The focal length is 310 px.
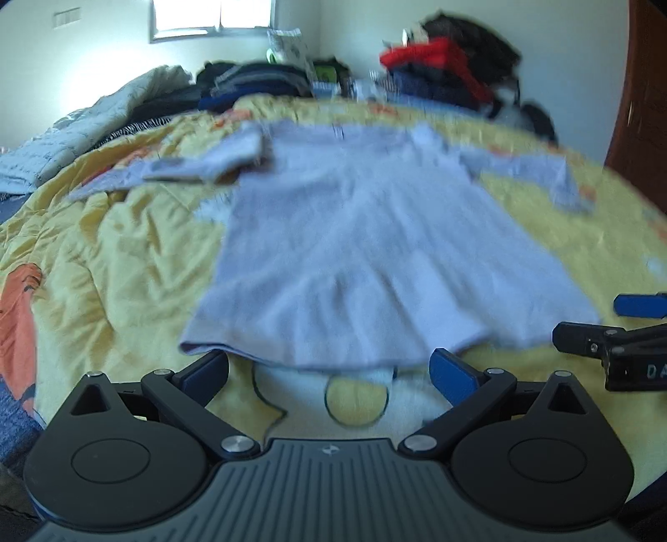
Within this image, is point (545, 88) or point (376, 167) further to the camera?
point (545, 88)

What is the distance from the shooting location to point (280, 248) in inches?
9.11

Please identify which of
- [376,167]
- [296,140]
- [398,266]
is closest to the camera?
[398,266]

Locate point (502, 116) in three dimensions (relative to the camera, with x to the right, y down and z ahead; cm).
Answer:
(105.6, -98.5, 151.4)

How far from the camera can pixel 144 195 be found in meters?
0.29

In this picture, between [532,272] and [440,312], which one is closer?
[440,312]

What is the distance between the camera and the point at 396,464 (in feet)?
0.17

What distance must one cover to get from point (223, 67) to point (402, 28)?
187.0 centimetres

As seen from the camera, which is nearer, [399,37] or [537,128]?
[537,128]

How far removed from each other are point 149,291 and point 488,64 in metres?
2.10

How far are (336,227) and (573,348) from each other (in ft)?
0.66

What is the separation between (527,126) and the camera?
57.06 inches

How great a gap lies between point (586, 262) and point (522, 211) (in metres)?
0.11

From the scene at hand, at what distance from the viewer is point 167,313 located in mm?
181

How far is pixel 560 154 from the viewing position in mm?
652

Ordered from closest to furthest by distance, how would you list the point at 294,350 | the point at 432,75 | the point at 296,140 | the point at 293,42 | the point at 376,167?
1. the point at 294,350
2. the point at 376,167
3. the point at 296,140
4. the point at 432,75
5. the point at 293,42

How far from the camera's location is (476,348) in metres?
0.17

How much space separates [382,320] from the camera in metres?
0.18

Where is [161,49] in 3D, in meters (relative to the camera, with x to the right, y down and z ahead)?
(-1.092, -1.480, 1.397)

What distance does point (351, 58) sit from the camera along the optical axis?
2302 millimetres

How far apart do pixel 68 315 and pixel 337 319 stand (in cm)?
18.6

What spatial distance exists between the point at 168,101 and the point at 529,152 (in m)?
1.01

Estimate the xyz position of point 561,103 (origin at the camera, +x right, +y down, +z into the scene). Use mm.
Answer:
(1635, -1235, 1486)
